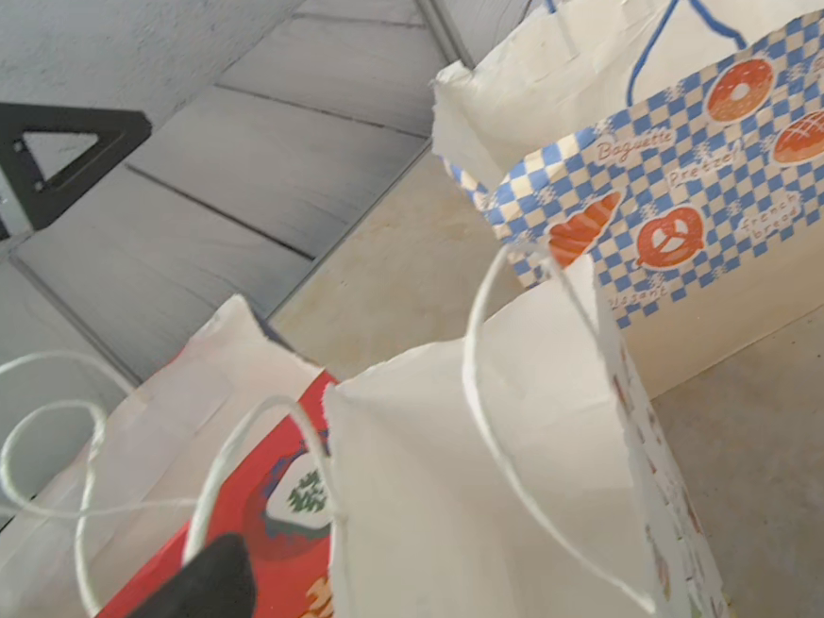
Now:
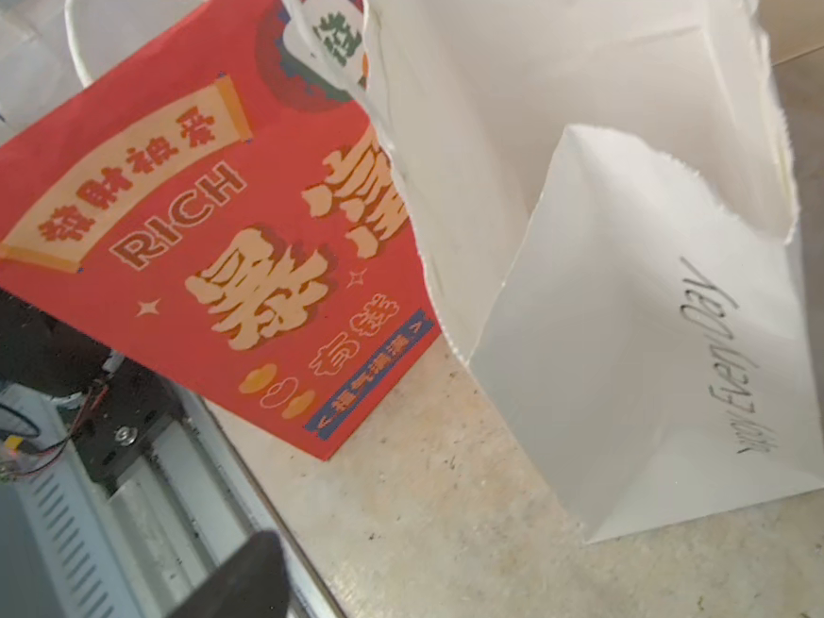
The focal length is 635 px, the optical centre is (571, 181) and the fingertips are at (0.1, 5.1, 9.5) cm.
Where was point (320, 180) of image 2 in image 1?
[304, 610]
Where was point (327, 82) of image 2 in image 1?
[307, 527]
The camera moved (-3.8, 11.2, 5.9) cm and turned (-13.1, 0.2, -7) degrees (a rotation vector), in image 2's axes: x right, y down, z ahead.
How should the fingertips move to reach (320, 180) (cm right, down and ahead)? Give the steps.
Same point in image 1: (304, 610)
Lens distortion: small, but non-square pixels can throw off triangulation
Depth ~ 31.6 cm
Right of the camera = (x - centre x) * depth / focal length = (320 - 571) * 31.6 / 635 = -12.5 cm
Down from the camera = (y - centre y) * depth / focal length = (180 - 181) * 31.6 / 635 = 0.0 cm
Offset = (right, down, depth) - fingertips = (-12.5, 0.0, 31.6) - (0.1, 5.1, 9.5) = (-12.6, -5.1, 22.1) cm
Between the fingers? no
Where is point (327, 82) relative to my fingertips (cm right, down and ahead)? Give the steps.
Same point in image 1: (307, 527)
Lens distortion: small, but non-square pixels can throw off triangulation
Depth ~ 29.5 cm
Right of the camera ~ -11.3 cm
Down from the camera ~ -4.3 cm
Offset = (right, down, depth) - fingertips = (-11.3, -4.3, 29.5) - (0.1, 5.1, 9.5) = (-11.4, -9.4, 20.0) cm
Between the fingers? no
